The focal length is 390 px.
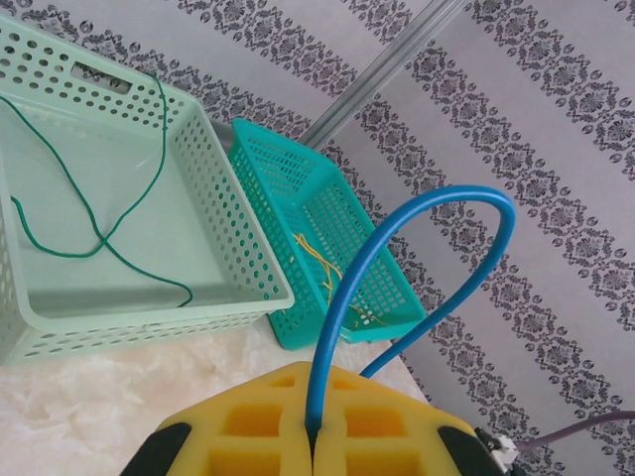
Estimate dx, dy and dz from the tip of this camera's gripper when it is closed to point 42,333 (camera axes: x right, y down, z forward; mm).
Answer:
(-159, 20, 134)

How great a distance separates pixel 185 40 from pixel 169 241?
269 millimetres

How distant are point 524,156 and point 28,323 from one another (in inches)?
27.27

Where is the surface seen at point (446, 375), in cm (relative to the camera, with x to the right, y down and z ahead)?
(25.2, 24.8, 71.8)

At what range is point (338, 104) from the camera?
0.80m

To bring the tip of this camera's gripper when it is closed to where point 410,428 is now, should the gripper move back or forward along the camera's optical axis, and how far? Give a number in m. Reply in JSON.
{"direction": "back", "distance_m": 0.030}

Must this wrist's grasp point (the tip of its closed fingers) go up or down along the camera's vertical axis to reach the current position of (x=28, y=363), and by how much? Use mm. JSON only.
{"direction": "down", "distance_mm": 55}

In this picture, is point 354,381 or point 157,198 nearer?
point 354,381

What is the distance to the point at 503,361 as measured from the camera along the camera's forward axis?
2.184ft

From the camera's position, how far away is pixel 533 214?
0.64 meters

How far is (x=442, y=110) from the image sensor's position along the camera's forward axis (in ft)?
2.34

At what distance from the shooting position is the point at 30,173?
0.38 m

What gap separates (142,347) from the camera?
356mm

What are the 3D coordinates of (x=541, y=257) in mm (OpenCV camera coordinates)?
(377, 26, 633)

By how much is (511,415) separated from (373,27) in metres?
0.71

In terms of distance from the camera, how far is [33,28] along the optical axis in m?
0.39

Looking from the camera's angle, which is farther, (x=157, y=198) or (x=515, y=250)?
(x=515, y=250)

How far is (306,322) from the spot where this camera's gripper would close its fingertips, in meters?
0.35

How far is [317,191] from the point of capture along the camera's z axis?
28.75 inches

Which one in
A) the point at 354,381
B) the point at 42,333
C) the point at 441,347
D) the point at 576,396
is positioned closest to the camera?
the point at 354,381

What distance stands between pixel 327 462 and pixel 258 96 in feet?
2.25

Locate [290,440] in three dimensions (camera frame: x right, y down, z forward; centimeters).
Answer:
(-0.3, 3.1, 6.0)

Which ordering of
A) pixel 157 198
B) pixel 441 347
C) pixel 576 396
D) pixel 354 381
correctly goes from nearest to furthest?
1. pixel 354 381
2. pixel 157 198
3. pixel 576 396
4. pixel 441 347

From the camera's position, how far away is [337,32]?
63.8cm

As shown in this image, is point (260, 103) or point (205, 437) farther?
point (260, 103)

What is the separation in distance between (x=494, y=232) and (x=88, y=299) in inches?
24.14

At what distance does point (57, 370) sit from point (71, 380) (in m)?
0.01
